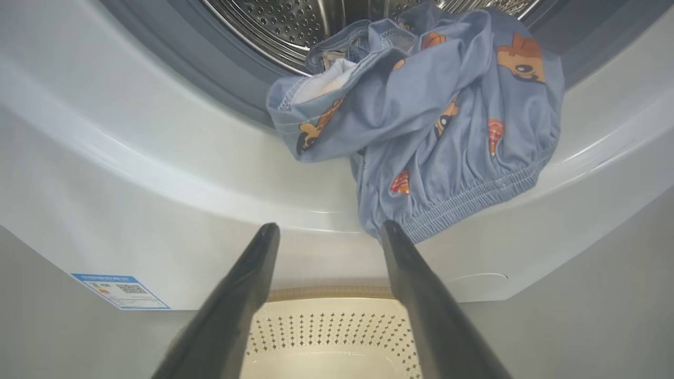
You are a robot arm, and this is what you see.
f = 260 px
Q: which is deeper pixel (80, 246) or pixel (76, 132)
A: pixel (80, 246)
Q: depth from camera for pixel (349, 79)
I need it in centimeters.
A: 14.4
Q: What distance separates pixel (464, 92) from the camera? I need it in centimeters.
A: 15.1
Q: quick q: pixel (427, 43) under 30 cm from the cam? Return a boolean.
A: True
